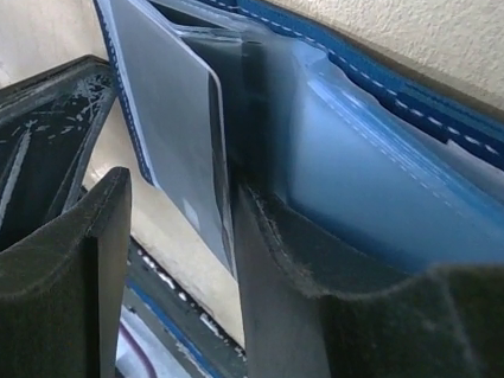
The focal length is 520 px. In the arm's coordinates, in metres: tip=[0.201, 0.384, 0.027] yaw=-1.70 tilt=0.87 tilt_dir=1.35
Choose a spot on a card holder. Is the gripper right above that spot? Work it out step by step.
Card holder: pixel (426, 185)
Spot straight below the gripper: (192, 168)
Offset right in the picture: about 0.057 m
Offset up in the picture: about 0.049 m (as if seen from straight overhead; perspective puts the point's pixel below the landing spot)
Picture right, in the arm's axes = (cos(yaw), sin(yaw)) = (cos(-1.70), sin(-1.70)) = (-0.129, -0.992)
Picture up, in the arm's axes = (-sin(yaw), cos(yaw)) = (0.992, -0.129)
Move = offset right * picture right + offset up * picture up = 0.057 * (-0.129, -0.992) + 0.049 * (0.992, -0.129) = (0.041, -0.063) m
New position = tip + move = (0.201, 0.384) + (0.041, -0.063) = (0.242, 0.321) m
Distance to move = sqrt(0.041^2 + (-0.063)^2) = 0.075 m
Lined up (within 0.02 m)? 0.075 >= 0.02, so no
